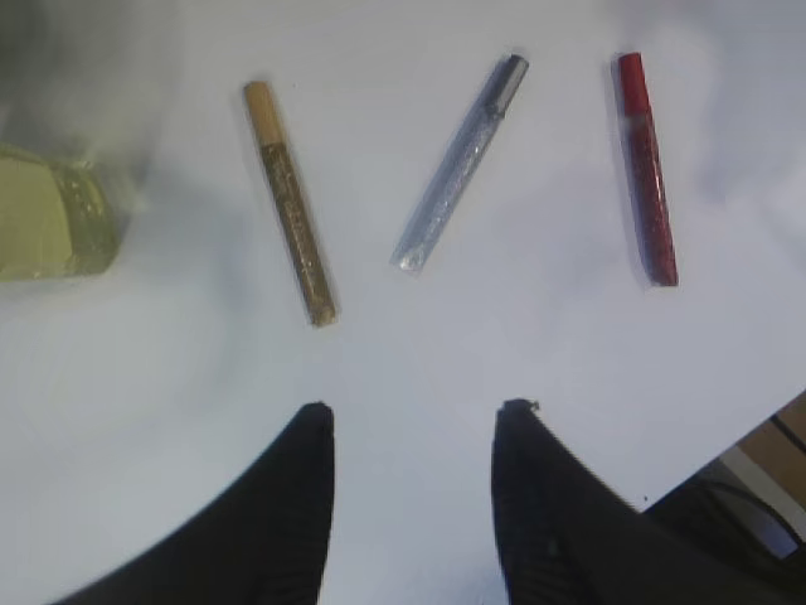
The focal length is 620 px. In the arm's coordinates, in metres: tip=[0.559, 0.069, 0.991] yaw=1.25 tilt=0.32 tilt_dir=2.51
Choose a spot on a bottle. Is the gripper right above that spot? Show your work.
Bottle: pixel (57, 221)
Going straight down, the gripper lands at: (369, 313)
Gap right in the image: about -0.130 m
Gap up in the image: about 0.046 m
Image right, in the arm's axes = (cos(yaw), sin(yaw)) = (cos(1.25), sin(1.25)) = (0.315, 0.949)
Image up, in the arm's axes = (-sin(yaw), cos(yaw)) = (-0.949, 0.315)
Move = gap right * image right + gap up * image up = -0.130 * (0.315, 0.949) + 0.046 * (-0.949, 0.315) = (-0.085, -0.109) m
Goal = tip + move = (0.559, 0.069) + (-0.085, -0.109) = (0.474, -0.040) m
Distance to move = sqrt((-0.085)^2 + (-0.109)^2) = 0.138 m
Lined up (within 0.02 m)? 0.138 >= 0.02, so no
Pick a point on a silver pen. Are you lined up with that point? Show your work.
Silver pen: pixel (480, 126)
Going straight down, the gripper lands at: (369, 313)
Gap right in the image: about 0.060 m
Gap up in the image: about 0.102 m
Image right, in the arm's axes = (cos(yaw), sin(yaw)) = (cos(1.25), sin(1.25)) = (0.315, 0.949)
Image up, in the arm's axes = (-sin(yaw), cos(yaw)) = (-0.949, 0.315)
Move = gap right * image right + gap up * image up = 0.060 * (0.315, 0.949) + 0.102 * (-0.949, 0.315) = (-0.078, 0.089) m
Goal = tip + move = (0.559, 0.069) + (-0.078, 0.089) = (0.481, 0.158) m
Distance to move = sqrt((-0.078)^2 + 0.089^2) = 0.118 m
Lined up (within 0.02 m)? 0.118 >= 0.02, so no
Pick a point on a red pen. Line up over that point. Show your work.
Red pen: pixel (647, 179)
Going straight down, the gripper lands at: (369, 313)
Gap right in the image: about 0.155 m
Gap up in the image: about 0.076 m
Image right, in the arm's axes = (cos(yaw), sin(yaw)) = (cos(1.25), sin(1.25)) = (0.315, 0.949)
Image up, in the arm's axes = (-sin(yaw), cos(yaw)) = (-0.949, 0.315)
Move = gap right * image right + gap up * image up = 0.155 * (0.315, 0.949) + 0.076 * (-0.949, 0.315) = (-0.023, 0.171) m
Goal = tip + move = (0.559, 0.069) + (-0.023, 0.171) = (0.536, 0.240) m
Distance to move = sqrt((-0.023)^2 + 0.171^2) = 0.173 m
Already lined up (within 0.02 m)? 0.173 >= 0.02, so no
